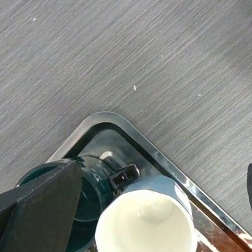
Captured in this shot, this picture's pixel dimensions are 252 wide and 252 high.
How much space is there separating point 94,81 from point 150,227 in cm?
18.2

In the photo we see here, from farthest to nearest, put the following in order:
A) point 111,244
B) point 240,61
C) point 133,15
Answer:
point 133,15 → point 240,61 → point 111,244

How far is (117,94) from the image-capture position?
34.5cm

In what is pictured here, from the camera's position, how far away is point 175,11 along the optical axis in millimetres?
331

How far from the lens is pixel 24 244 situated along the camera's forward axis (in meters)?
0.096

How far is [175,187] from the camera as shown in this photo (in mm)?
279

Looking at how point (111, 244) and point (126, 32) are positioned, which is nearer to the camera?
point (111, 244)

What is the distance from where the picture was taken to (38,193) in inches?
4.15

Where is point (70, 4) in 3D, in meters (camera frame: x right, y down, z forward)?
(-0.063, -0.142, 0.354)

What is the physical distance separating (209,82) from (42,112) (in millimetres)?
202

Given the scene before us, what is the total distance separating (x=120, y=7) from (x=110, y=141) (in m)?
0.157

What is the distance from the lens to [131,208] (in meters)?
0.243

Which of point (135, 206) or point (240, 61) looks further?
point (240, 61)

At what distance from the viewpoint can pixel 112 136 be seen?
0.345 metres

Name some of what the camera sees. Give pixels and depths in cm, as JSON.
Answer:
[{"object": "light blue cup", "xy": [145, 239], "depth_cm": 24.8}]

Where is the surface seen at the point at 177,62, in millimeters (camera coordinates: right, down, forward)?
(60, -73, 332)

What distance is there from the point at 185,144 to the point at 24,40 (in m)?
0.228

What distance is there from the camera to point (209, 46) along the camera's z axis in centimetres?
32.5
